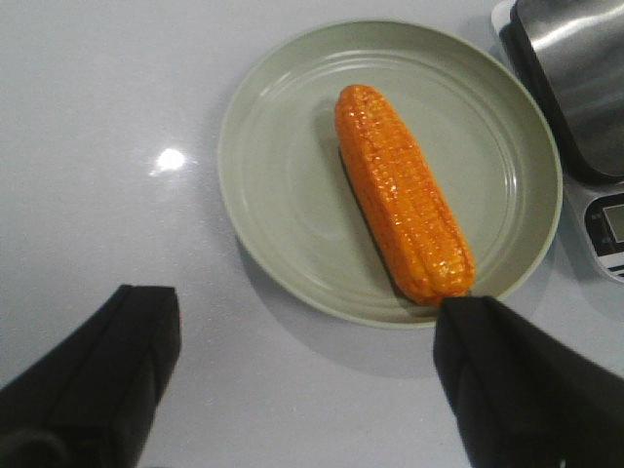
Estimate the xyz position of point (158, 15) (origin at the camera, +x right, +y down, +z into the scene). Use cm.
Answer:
(-11.1, -14.1, 34.5)

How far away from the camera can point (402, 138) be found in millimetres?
264

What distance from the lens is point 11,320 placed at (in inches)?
10.02

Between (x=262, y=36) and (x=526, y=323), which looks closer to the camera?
(x=526, y=323)

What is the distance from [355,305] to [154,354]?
0.177 meters

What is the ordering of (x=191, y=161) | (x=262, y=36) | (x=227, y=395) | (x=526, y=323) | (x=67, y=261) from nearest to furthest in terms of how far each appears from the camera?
(x=526, y=323), (x=227, y=395), (x=67, y=261), (x=191, y=161), (x=262, y=36)

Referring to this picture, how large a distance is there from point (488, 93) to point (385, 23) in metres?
0.082

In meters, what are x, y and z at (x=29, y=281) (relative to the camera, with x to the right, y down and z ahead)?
(-0.154, 0.038, 0.263)

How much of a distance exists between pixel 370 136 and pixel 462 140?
0.267ft

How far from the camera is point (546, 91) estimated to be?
0.978ft

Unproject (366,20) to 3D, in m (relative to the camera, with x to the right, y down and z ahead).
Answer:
(0.035, -0.127, 0.320)

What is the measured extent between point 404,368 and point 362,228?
8.1 cm

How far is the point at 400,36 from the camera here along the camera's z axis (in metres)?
0.325

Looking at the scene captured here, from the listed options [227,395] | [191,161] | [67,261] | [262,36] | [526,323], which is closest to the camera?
[526,323]

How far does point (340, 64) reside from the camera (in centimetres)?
32.5

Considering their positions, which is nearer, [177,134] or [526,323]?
[526,323]

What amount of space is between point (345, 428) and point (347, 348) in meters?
0.040

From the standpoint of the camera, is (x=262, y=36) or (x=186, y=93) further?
(x=262, y=36)

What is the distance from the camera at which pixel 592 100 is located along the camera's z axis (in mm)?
293

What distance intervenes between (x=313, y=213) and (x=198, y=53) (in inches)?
5.73

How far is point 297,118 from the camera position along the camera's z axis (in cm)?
30.7

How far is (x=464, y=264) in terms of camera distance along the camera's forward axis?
237 millimetres

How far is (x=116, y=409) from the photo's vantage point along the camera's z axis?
72 mm
